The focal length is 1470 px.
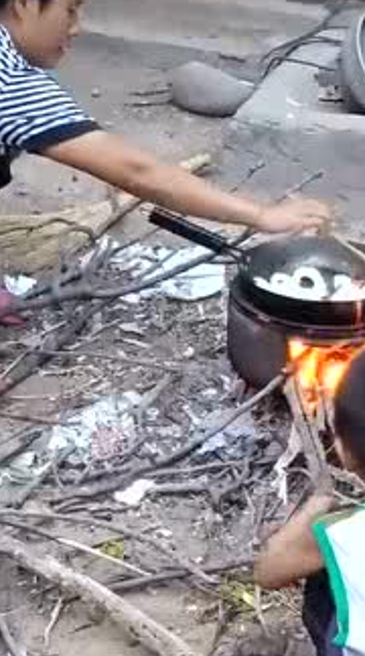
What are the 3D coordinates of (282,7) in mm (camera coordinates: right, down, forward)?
(454, -1446, 6709)

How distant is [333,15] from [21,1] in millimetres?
2950

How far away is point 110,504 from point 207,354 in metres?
0.79

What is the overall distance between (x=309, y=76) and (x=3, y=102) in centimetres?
236

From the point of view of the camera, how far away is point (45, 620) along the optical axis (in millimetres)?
3344

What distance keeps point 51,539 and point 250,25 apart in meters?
3.82

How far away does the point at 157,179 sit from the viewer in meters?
3.76

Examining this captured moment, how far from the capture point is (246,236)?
4337 mm

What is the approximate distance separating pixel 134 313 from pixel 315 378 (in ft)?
3.25

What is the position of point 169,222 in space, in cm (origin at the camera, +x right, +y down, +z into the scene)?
(-3, -26, 371)

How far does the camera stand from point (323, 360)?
12.2 ft

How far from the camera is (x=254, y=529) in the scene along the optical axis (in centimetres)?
357

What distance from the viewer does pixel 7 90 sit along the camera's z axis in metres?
3.83

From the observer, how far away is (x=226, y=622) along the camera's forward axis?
3318 millimetres

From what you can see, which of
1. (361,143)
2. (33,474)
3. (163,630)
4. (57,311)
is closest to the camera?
(163,630)

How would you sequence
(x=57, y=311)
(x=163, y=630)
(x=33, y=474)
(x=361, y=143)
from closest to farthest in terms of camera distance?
(x=163, y=630) < (x=33, y=474) < (x=57, y=311) < (x=361, y=143)

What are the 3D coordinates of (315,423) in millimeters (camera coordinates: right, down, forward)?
(336, 241, 3705)

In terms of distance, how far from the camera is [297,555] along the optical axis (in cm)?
268

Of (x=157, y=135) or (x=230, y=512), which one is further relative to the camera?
(x=157, y=135)

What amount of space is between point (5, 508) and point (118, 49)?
3.64 meters

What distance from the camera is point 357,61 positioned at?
557 cm

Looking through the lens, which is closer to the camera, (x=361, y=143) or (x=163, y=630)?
(x=163, y=630)

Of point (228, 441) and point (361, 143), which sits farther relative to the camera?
point (361, 143)
